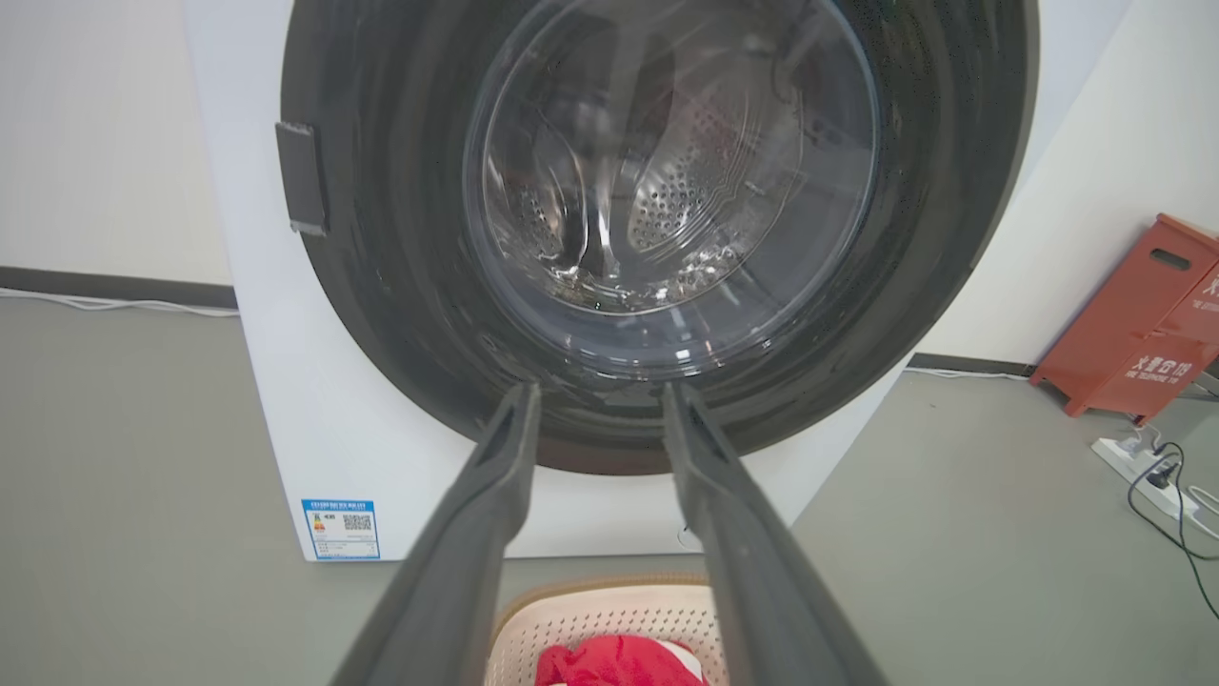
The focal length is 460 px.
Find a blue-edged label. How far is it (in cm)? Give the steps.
Pixel: (340, 520)
Edge pixels: (309, 529), (376, 529)
Size in the image = 376 - 309 = 67 px
Physical size ≈ 6.8 cm
Depth = focal length * physical size / size in the image = 460 * 6.8 / 67 = 46.7 cm
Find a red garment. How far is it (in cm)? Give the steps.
Pixel: (615, 660)
Edge pixels: (539, 660), (680, 660)
Size in the image = 680 - 539 = 141 px
Physical size ≈ 12.9 cm
Depth = focal length * physical size / size in the image = 460 * 12.9 / 141 = 42.1 cm
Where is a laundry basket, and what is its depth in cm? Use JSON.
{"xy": [653, 606], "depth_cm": 42.7}
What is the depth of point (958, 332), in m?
1.05
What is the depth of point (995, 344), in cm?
109.4
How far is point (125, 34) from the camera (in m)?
0.60
